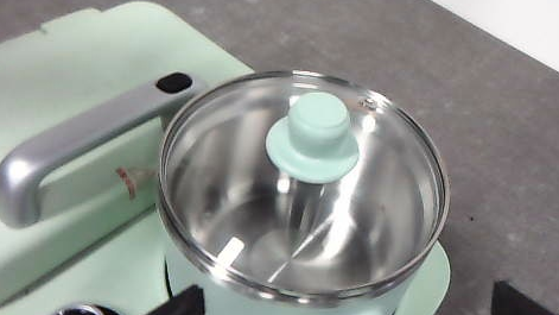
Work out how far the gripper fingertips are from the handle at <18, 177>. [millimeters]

About 239 mm.

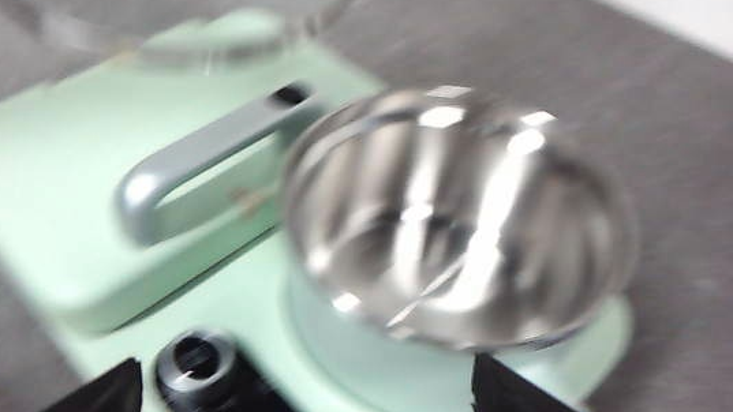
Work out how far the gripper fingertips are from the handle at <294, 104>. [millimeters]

About 243 mm.

